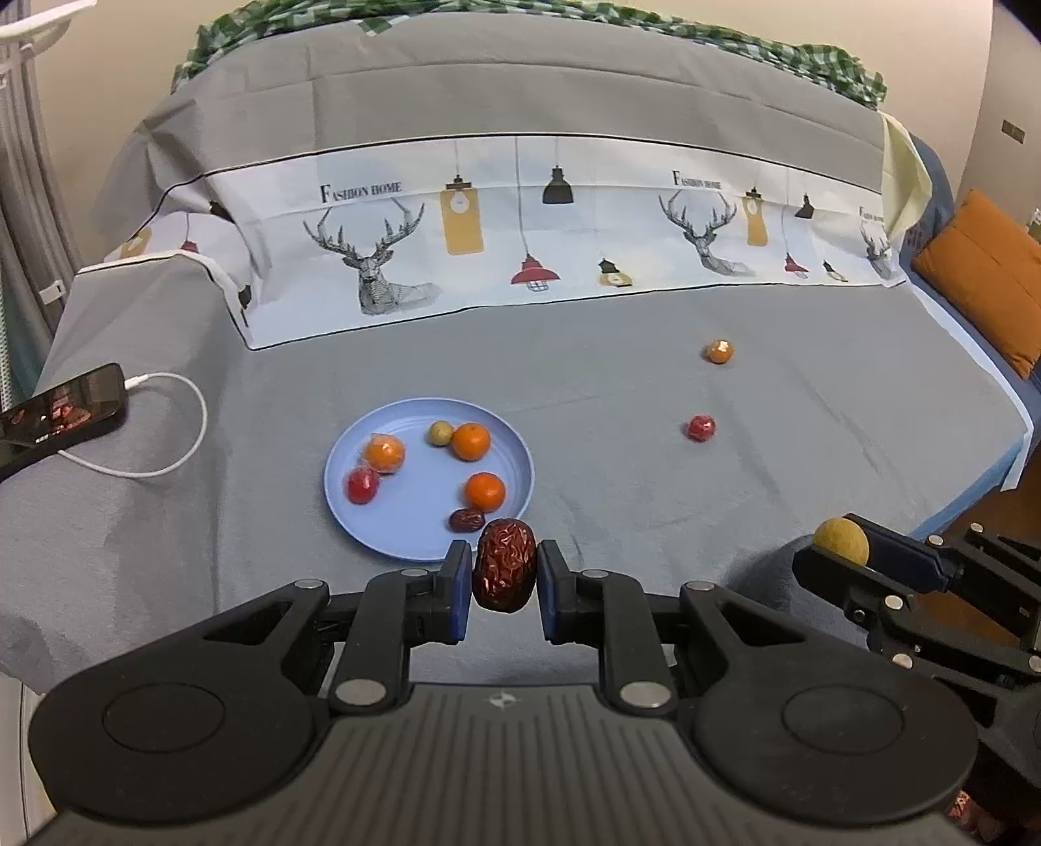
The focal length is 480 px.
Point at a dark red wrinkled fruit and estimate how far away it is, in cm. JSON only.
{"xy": [504, 571], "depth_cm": 13.7}
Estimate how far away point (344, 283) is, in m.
0.69
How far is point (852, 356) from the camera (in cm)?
68.8
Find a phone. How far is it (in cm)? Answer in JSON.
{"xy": [95, 389], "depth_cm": 29.4}
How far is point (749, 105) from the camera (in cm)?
72.6
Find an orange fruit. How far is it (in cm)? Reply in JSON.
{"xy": [486, 492], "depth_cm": 44.3}
